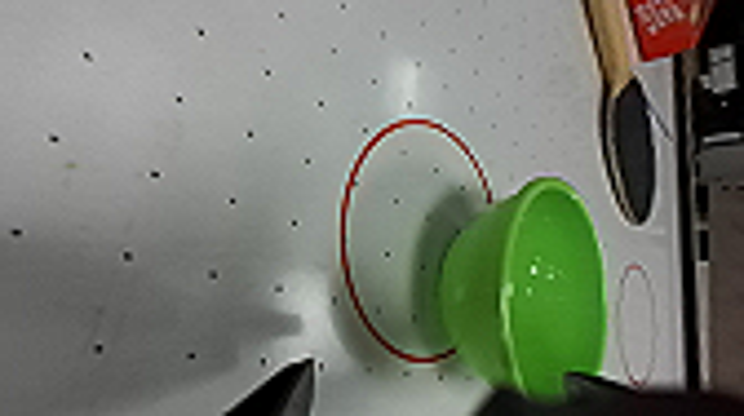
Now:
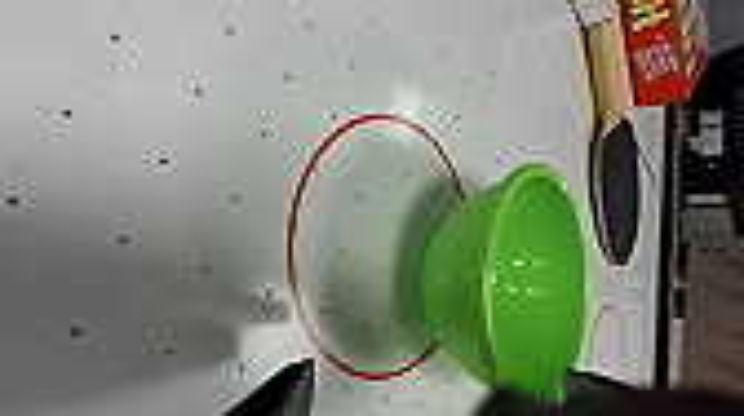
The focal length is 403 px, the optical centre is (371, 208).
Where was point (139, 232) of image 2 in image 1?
[223, 264]
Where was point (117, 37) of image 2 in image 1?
[180, 99]
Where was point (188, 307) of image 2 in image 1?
[270, 322]
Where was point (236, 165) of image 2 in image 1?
[291, 192]
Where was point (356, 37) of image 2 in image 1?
[374, 53]
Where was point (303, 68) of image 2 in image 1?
[333, 92]
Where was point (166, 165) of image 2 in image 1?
[235, 205]
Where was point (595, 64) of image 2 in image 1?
[598, 28]
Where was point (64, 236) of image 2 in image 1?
[168, 278]
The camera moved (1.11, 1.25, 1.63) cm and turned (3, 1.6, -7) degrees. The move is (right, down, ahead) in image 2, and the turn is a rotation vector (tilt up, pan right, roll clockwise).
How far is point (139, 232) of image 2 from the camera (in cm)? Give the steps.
Match in image 1: (223, 264)
Lens distortion: small
Corrected for the turn = (223, 264) rotated by (-3, -1.6, 7) degrees = (202, 267)
Parallax in x = 202 − 139 = 63 px
Pixels from centre = 202 − 371 = -169 px
Depth = (focal length × move right − pixels from centre × move ahead) ÷ parallax = (403 × 1.11 − (-169) × 1.63) ÷ 63 = (447.33 − (-275.47)) ÷ 63 = 722.8 ÷ 63 = 11.5 cm
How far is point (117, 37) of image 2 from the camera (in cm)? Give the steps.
Match in image 1: (180, 99)
Lens distortion: small
Corrected for the turn = (180, 99) rotated by (-3, -1.6, 7) degrees = (182, 97)
Parallax in x = 182 − 117 = 65 px
Pixels from centre = 182 − 371 = -189 px
Depth = (focal length × move right − pixels from centre × move ahead) ÷ parallax = (403 × 1.11 − (-189) × 1.63) ÷ 65 = (447.33 − (-308.07)) ÷ 65 = 755.4 ÷ 65 = 11.6 cm
